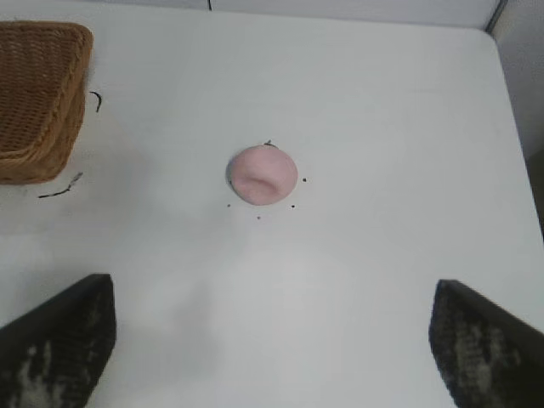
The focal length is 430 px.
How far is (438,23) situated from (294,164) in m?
0.316

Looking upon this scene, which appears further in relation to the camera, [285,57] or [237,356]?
[285,57]

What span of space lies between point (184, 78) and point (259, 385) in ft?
1.151

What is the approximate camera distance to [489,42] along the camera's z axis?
56.7 cm

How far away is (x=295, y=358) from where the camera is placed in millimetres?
361

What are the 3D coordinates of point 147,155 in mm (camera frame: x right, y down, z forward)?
(-134, -42, 462)

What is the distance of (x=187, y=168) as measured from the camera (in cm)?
45.4

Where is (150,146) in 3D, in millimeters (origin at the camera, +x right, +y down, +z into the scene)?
(-133, -51, 468)

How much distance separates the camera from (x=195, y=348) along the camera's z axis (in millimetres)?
363

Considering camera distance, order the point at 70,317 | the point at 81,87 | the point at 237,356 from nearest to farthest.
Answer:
the point at 70,317
the point at 237,356
the point at 81,87

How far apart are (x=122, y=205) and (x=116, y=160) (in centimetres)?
5.7

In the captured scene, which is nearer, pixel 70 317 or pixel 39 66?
pixel 70 317

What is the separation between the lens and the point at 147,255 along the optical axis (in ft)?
1.324

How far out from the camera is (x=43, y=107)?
48.1cm

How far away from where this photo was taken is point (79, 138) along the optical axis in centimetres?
47.0

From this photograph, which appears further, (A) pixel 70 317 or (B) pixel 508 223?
(B) pixel 508 223

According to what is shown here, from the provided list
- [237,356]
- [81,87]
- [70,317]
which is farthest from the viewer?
[81,87]

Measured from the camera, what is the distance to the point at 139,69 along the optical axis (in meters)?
0.527

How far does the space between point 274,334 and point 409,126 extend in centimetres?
27.6

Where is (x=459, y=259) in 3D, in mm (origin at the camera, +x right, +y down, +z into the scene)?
(172, 61, 410)

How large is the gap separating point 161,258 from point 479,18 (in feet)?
1.643

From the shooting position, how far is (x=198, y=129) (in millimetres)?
482

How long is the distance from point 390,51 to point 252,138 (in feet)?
0.729
